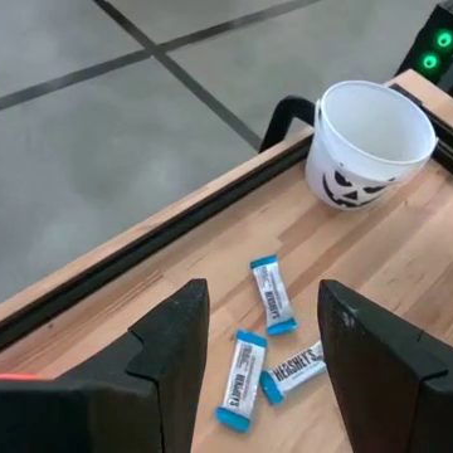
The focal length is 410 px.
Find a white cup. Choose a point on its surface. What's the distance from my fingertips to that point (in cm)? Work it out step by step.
Where the fingertips would meet: at (268, 301), depth ≈ 11.0 cm
White cup: at (374, 142), depth ≈ 56.3 cm
Forward = object depth - fingertip depth = 56.3 - 11.0 = 45.3 cm
Right of the fingertips ≈ 19.0 cm
Down from the fingertips ≈ -14.0 cm
Distance = √(forward² + right² + down²) = √(45.3² + 19.0² + (-14.0)²) = 51.1 cm
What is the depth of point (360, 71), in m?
2.341
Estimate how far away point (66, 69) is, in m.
1.899
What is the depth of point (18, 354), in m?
0.384
